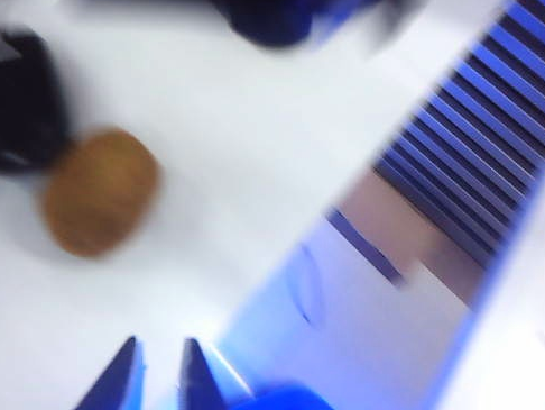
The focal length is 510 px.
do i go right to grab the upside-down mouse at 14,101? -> no
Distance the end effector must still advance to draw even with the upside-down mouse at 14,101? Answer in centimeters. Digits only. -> 18.9
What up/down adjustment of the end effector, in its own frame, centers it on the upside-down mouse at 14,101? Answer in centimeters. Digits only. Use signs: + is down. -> 3.7
